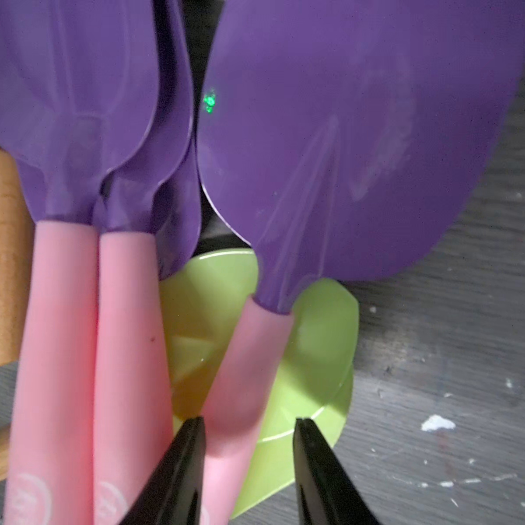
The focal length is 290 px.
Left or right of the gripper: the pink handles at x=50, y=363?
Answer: left
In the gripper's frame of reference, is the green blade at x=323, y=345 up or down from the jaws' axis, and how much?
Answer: up by 0.020 m
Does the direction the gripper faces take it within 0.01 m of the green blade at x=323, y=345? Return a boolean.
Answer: false
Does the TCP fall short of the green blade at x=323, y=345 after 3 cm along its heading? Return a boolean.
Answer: false
